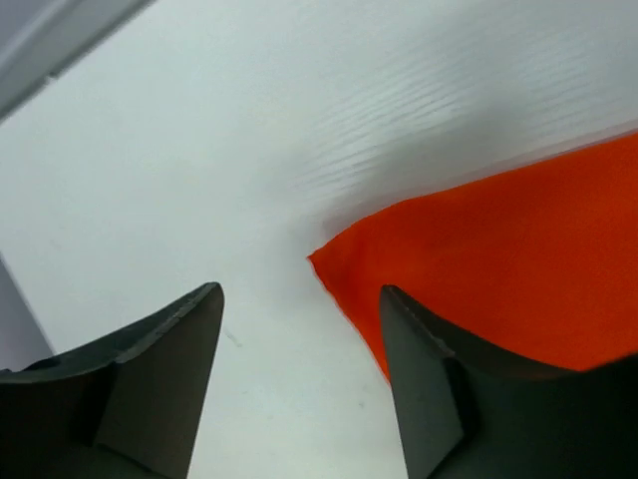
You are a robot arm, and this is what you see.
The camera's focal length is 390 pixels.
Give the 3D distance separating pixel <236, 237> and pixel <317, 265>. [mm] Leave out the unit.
53
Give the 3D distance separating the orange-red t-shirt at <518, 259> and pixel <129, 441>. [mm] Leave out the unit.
157
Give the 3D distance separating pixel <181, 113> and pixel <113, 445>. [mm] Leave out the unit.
178
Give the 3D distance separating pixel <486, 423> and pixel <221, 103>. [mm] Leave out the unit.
186
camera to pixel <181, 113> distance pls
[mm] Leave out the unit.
208
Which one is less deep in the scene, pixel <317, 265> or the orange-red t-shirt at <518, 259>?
orange-red t-shirt at <518, 259>
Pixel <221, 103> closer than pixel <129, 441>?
No.
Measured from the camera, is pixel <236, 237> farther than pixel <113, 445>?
Yes.
